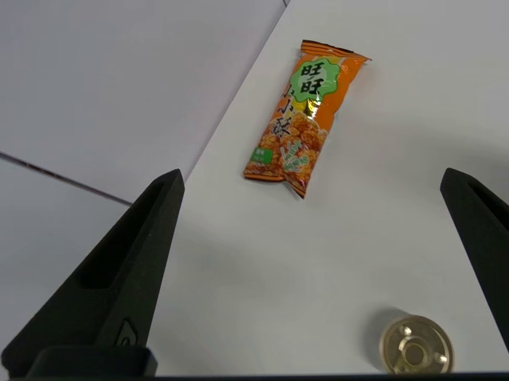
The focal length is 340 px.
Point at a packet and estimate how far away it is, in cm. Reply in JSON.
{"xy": [289, 146], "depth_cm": 42.1}
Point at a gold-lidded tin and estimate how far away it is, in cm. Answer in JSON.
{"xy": [416, 350], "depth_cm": 31.9}
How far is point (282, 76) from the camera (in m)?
0.517
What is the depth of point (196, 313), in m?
0.445
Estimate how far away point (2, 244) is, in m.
0.359
